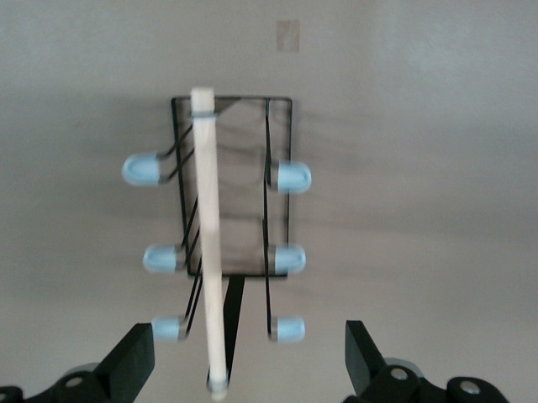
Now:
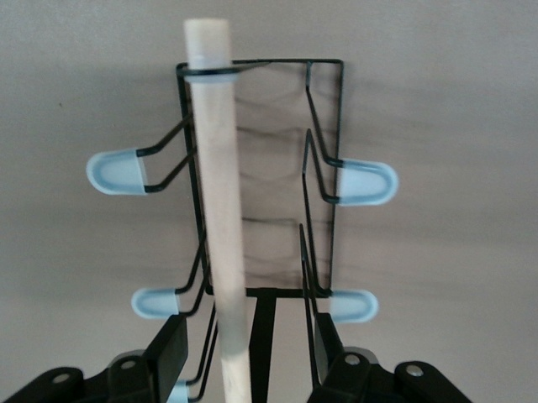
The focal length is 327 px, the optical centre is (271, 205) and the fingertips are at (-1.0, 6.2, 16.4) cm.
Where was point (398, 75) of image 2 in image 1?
[331, 109]
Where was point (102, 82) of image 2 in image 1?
[112, 109]
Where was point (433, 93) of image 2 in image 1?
[356, 122]
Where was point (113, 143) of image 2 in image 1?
[118, 155]
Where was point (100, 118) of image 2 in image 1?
[108, 136]
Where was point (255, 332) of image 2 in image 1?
[227, 302]
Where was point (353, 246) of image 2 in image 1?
[304, 236]
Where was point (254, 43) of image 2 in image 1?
[228, 84]
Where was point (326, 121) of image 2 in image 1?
[281, 140]
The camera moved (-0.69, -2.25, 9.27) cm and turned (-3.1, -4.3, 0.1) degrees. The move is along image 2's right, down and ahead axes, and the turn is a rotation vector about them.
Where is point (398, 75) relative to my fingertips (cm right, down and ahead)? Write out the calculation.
Same point in image 1: (331, 109)
Lens distortion: small
Corrected for the turn = (331, 109) rotated by (3.1, 4.3, -0.1) degrees = (358, 87)
Disparity in x = 358 - 398 = -40 px
Pixels from centre = 358 - 271 = 87 px
Depth = (focal length * move right - pixels from centre * move ahead) / disparity = (327 * (-0.69) - 87 * 9.27) / (-40) = (-225.63 - 806.49) / (-40) = -1032.12 / (-40) = 25.8 cm
Right of the camera ~ 10.1 cm
Down from the camera ~ -10.4 cm
From the fingertips = (right, down, depth) - fingertips = (10.1, -10.4, 25.8) - (-1.0, 6.2, 16.4) = (11.1, -16.6, 9.4) cm
Would the fingertips close on that exact spot? no
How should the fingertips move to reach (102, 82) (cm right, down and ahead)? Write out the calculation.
Same point in image 1: (112, 109)
Lens distortion: small
Corrected for the turn = (112, 109) rotated by (3.1, 4.3, -0.1) degrees = (139, 93)
Disparity in x = 139 - 102 = 37 px
Pixels from centre = 139 - 271 = -132 px
Depth = (focal length * move right - pixels from centre * move ahead) / disparity = (327 * (-0.69) - (-132) * 9.27) / 37 = (-225.63 - (-1223.64)) / 37 = 998.01 / 37 = 27.0 cm
Right of the camera = (x - centre x) * depth / focal length = (102 - 271) * 27.0 / 327 = -14.0 cm
Down from the camera = (y - centre y) * depth / focal length = (82 - 205) * 27.0 / 327 = -10.2 cm
From the fingertips = (right, down, depth) - fingertips = (-14.0, -10.2, 27.0) - (-1.0, 6.2, 16.4) = (-13.0, -16.4, 10.6) cm
Would the fingertips close on that exact spot? no
